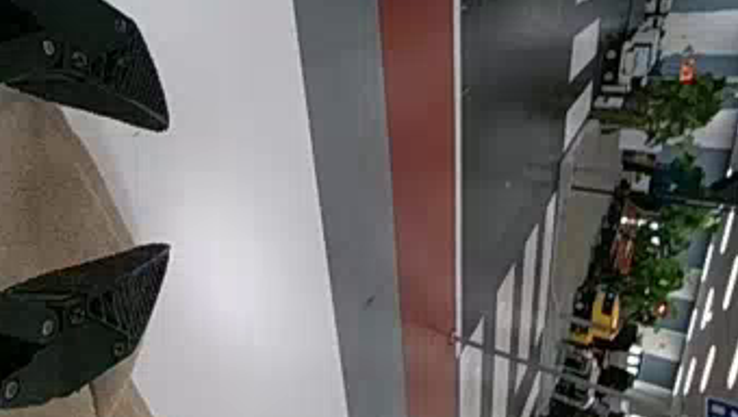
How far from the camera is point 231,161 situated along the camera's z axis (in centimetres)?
39.9

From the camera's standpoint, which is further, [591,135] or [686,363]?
[686,363]

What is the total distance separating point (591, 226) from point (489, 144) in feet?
23.14

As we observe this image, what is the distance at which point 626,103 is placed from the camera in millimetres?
8377

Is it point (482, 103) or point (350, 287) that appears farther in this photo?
point (482, 103)

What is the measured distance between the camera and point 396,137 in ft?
7.72

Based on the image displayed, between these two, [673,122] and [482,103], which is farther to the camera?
[673,122]

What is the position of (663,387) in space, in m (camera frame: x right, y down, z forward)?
(6.559, 4.005, 11.191)

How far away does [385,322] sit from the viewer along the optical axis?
8.527 ft

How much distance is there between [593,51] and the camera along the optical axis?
727.2cm

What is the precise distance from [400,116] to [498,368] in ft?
12.06

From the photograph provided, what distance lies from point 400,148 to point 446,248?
1048 millimetres

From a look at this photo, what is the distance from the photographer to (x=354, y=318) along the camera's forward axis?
7.564ft

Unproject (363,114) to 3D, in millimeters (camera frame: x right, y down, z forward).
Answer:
(-27, -415, 2051)

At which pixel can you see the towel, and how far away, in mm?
[24, 179], 263 mm

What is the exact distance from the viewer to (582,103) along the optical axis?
7.14 metres

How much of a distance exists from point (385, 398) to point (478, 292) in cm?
155.7

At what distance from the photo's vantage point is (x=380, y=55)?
2100 millimetres
